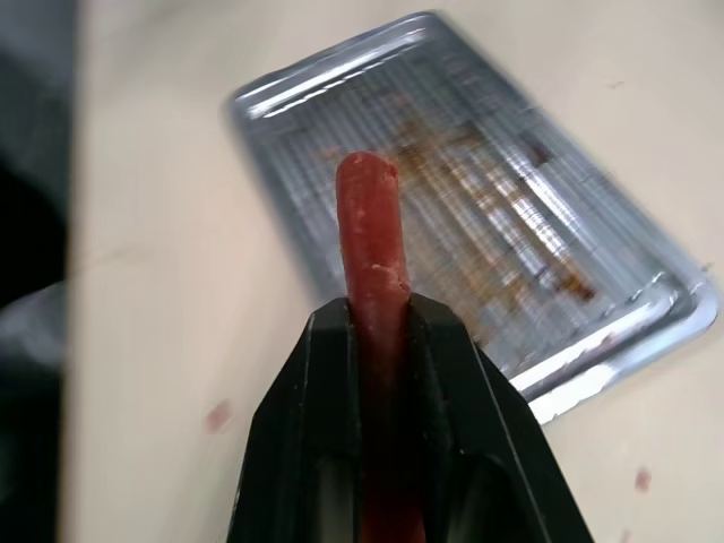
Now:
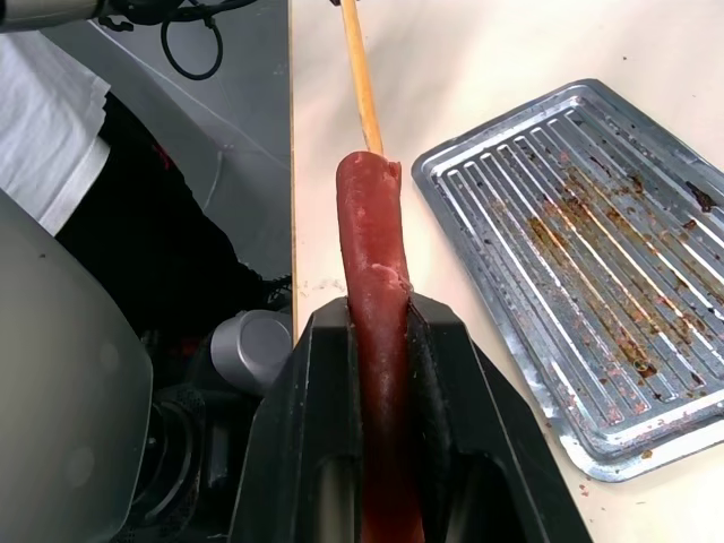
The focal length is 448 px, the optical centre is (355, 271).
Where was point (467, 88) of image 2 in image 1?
[299, 15]
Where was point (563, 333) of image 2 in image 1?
hidden
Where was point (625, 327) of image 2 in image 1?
[455, 297]
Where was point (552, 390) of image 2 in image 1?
hidden
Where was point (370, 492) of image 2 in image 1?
on the gripper
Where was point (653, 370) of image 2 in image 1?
hidden
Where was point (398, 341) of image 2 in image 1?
on the gripper
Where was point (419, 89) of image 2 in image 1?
[243, 13]
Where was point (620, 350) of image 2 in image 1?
hidden
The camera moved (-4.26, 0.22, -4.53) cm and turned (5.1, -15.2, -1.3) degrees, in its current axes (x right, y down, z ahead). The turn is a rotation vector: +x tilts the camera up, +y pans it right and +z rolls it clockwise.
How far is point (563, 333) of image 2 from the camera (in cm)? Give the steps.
In image 1: hidden, so can't triangulate
Depth by eye ≈ 22.8 cm
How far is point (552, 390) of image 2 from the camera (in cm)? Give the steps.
In image 1: hidden, so can't triangulate
Depth by eye ≈ 21.8 cm
